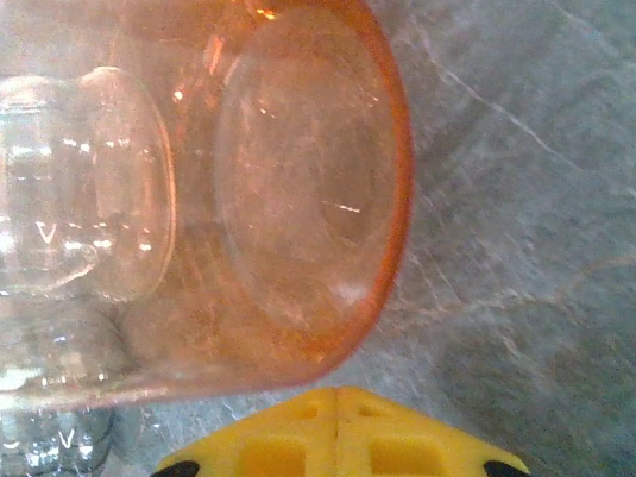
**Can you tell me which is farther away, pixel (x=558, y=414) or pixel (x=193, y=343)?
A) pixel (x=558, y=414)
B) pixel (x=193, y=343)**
B

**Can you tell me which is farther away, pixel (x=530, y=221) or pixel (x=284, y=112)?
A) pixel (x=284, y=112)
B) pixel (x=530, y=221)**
A

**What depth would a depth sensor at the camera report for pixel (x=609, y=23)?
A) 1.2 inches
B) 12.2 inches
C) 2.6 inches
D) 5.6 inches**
C

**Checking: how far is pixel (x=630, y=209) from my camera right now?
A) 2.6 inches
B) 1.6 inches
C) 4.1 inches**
A

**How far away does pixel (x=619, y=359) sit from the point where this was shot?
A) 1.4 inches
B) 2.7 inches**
B

